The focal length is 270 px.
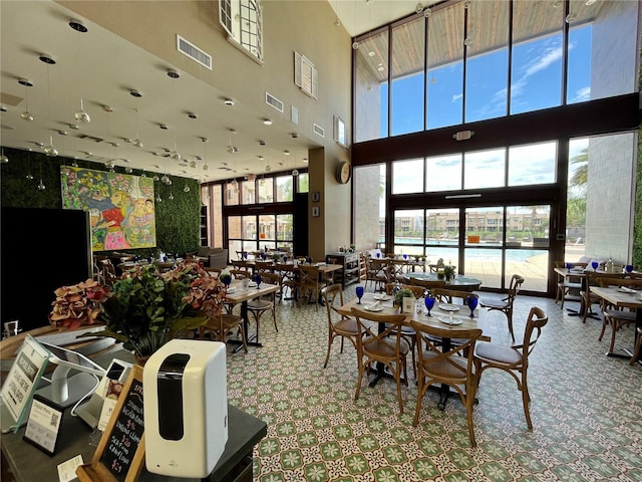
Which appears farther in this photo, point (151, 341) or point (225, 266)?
point (225, 266)

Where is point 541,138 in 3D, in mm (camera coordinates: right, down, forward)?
(4813, -2247, 5926)

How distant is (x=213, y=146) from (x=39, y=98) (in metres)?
3.17

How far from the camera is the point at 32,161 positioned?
718 centimetres

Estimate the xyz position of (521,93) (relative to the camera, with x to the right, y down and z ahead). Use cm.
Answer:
(454, -333, 615)

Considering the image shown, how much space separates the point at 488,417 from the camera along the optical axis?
235 cm

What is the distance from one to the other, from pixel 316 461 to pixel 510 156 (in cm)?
723

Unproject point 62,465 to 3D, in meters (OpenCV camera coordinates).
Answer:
(-0.81, 0.70, 0.85)

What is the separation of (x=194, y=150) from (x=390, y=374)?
7182mm

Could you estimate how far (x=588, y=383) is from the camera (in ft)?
9.29

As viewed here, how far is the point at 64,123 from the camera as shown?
523 centimetres

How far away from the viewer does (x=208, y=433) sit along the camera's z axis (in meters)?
0.76

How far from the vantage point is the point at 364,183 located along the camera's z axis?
8.62m

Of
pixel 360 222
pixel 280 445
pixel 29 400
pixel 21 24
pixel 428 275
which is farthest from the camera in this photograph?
pixel 360 222

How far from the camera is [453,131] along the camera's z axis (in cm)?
677

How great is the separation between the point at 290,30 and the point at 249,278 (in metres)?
5.10

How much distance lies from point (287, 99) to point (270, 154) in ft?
7.84

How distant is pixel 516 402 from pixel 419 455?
124 centimetres

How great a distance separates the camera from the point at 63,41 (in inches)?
118

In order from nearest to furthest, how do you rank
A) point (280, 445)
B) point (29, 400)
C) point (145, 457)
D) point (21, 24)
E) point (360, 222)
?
point (145, 457) < point (29, 400) < point (280, 445) < point (21, 24) < point (360, 222)

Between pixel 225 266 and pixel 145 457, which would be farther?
pixel 225 266

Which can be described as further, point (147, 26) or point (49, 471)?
point (147, 26)

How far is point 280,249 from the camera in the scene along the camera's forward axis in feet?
31.3
